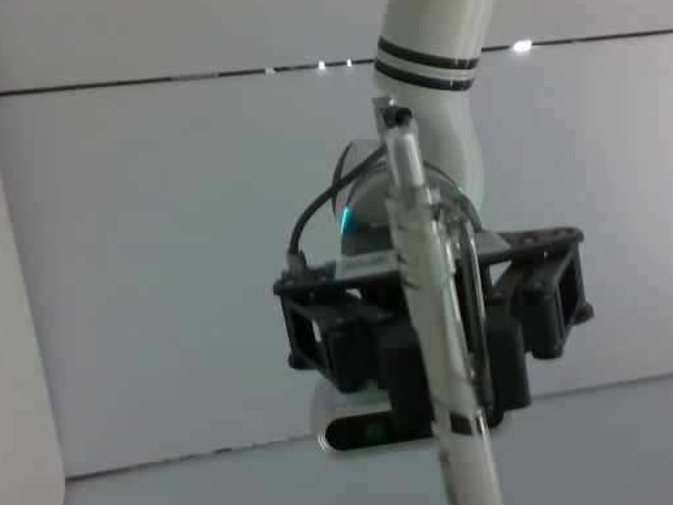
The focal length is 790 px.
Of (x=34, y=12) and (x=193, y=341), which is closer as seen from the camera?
(x=34, y=12)

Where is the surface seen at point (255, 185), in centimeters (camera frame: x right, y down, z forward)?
(-8.5, -7.0, 82.6)

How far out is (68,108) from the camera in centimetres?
77.5

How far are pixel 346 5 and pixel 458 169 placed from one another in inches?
17.77

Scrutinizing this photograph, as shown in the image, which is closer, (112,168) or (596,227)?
(112,168)

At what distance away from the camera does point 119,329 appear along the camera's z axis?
838mm

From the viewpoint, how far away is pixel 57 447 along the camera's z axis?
84.2 cm

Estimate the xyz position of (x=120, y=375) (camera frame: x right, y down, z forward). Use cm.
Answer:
(-23.3, 13.3, 85.2)

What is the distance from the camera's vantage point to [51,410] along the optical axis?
82.7 centimetres

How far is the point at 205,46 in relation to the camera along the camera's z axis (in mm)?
780

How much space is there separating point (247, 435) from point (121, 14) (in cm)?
46.9

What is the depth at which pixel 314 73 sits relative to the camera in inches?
31.83

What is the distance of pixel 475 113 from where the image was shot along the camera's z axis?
0.848 metres

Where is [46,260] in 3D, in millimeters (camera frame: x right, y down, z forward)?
(-294, 9, 803)

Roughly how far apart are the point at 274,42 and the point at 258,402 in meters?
0.395

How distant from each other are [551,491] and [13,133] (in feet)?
2.091

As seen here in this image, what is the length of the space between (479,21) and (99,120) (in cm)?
51.2

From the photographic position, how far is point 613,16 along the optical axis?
0.863m

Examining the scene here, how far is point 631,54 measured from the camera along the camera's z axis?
876mm

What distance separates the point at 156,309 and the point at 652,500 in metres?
0.536
